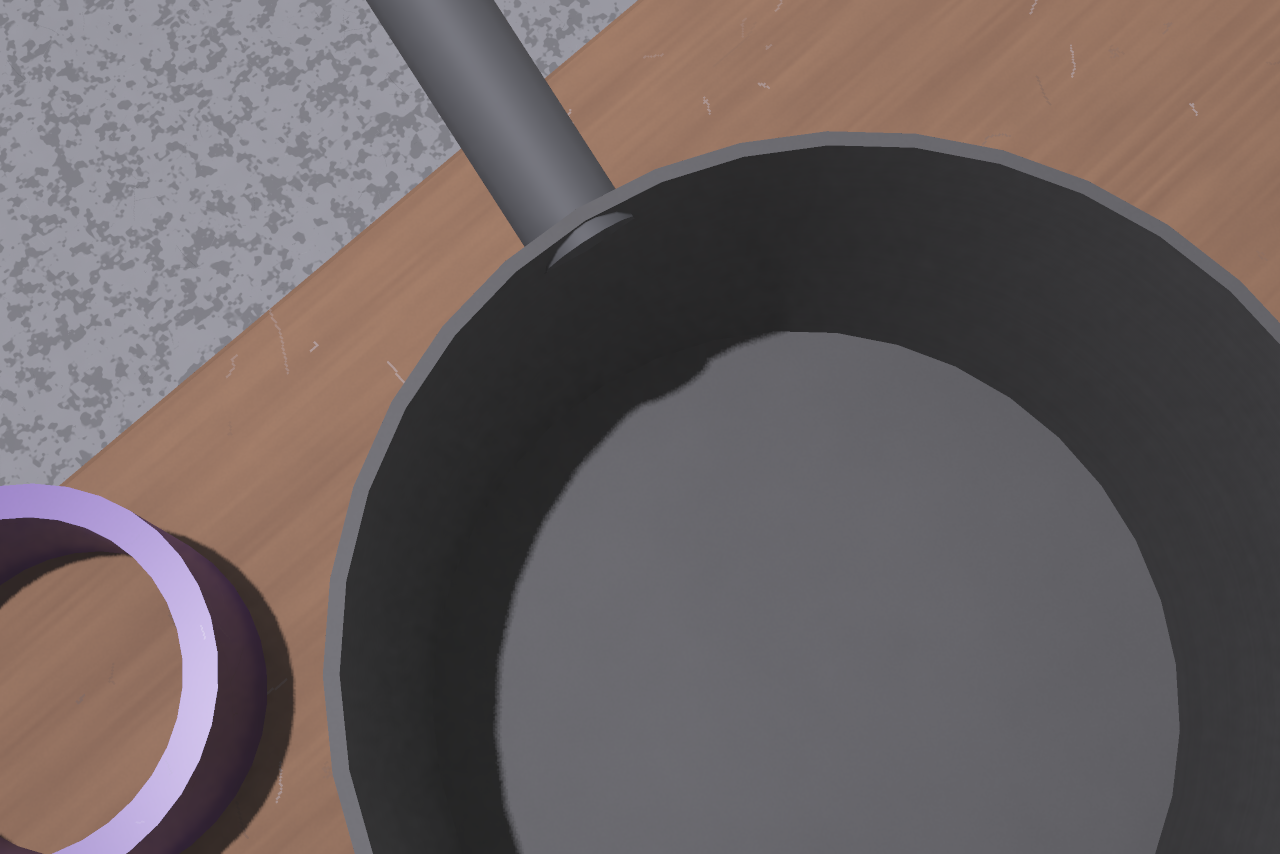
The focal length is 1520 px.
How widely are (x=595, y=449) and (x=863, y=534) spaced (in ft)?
0.239

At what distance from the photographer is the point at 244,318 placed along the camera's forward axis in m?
1.140

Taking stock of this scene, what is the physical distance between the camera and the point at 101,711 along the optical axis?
38.2cm

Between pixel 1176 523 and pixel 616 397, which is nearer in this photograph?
pixel 1176 523

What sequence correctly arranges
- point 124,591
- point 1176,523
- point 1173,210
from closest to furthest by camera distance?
point 1176,523 → point 124,591 → point 1173,210

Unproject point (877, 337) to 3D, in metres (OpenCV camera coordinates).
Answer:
(0.063, -0.024, 0.401)

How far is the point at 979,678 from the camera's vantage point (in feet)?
1.255

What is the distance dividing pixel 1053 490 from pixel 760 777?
0.106 m

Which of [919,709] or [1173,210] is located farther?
[1173,210]

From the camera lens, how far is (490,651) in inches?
15.08

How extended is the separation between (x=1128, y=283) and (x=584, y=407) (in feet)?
0.477

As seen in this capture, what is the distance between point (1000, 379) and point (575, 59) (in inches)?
5.84

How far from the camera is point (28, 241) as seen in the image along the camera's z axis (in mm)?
1153

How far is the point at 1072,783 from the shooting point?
14.82 inches

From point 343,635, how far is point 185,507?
0.138 metres

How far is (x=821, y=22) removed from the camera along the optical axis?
43.1cm

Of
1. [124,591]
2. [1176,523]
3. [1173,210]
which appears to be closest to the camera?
[1176,523]

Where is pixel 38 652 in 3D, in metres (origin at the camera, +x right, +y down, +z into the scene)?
(-0.153, 0.057, 0.386)

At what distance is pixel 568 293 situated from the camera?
321mm

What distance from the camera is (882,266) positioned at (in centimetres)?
35.6

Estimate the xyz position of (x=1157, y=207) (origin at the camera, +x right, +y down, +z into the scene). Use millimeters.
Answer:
(143, -61, 418)

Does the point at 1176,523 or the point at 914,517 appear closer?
the point at 1176,523

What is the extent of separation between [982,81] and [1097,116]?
0.033 meters
